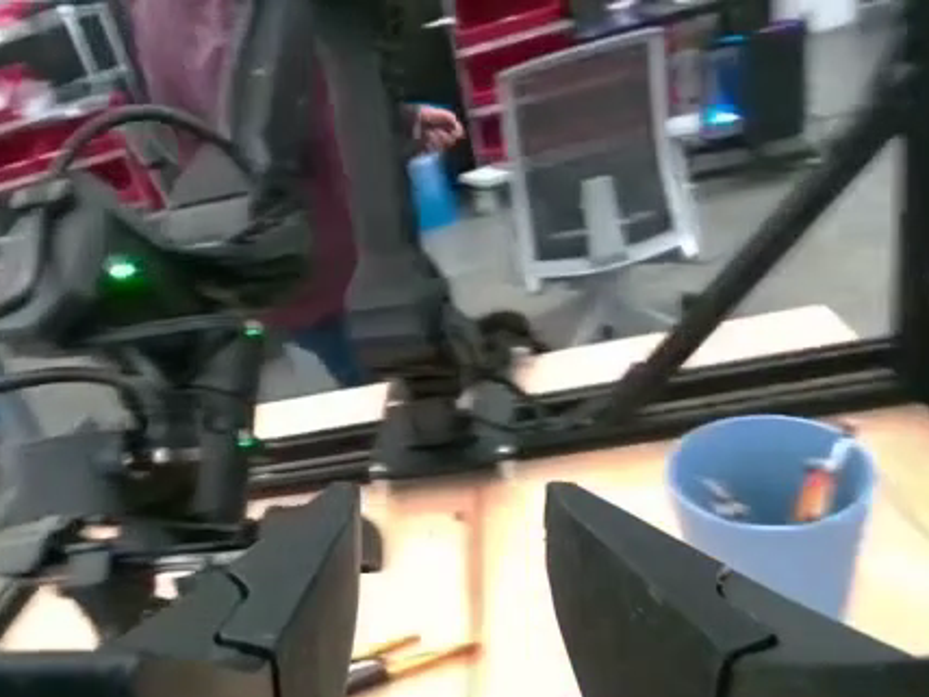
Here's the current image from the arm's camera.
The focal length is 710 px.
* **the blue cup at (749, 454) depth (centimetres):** 36.3
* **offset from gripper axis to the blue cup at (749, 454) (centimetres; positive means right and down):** [17.4, 9.7]
